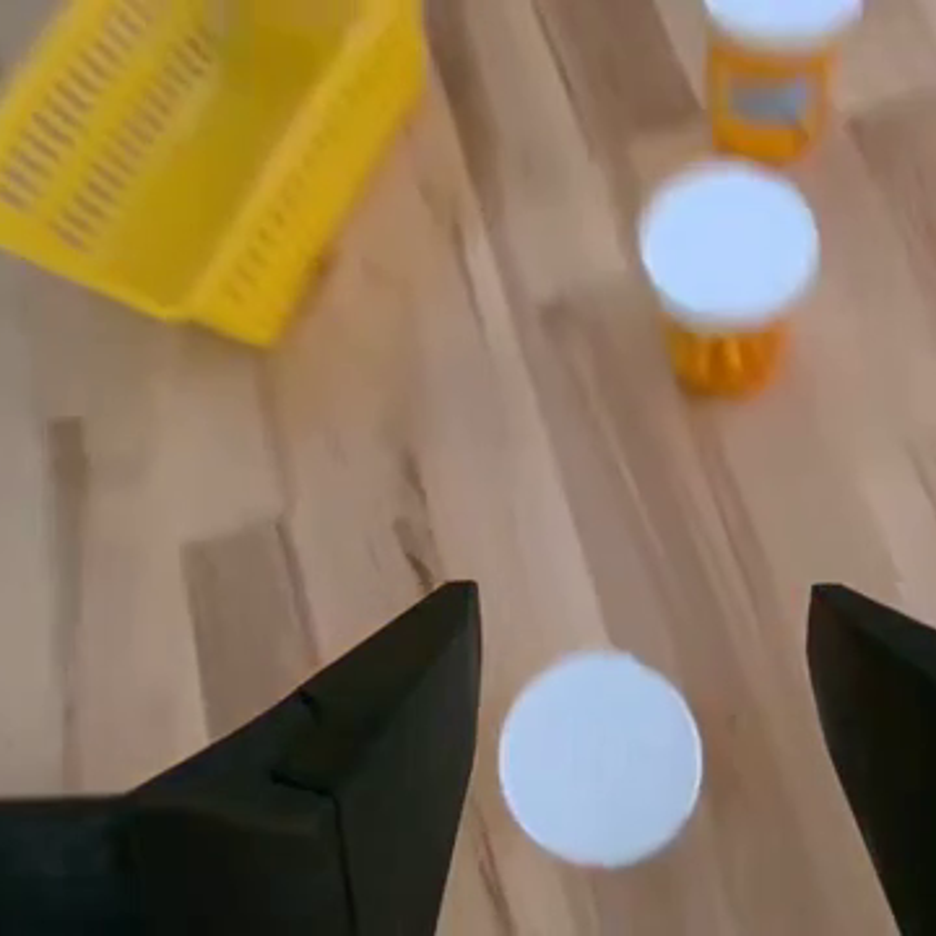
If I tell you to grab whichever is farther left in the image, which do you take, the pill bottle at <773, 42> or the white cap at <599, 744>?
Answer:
The white cap.
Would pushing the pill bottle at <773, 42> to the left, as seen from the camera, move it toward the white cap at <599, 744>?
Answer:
Yes.
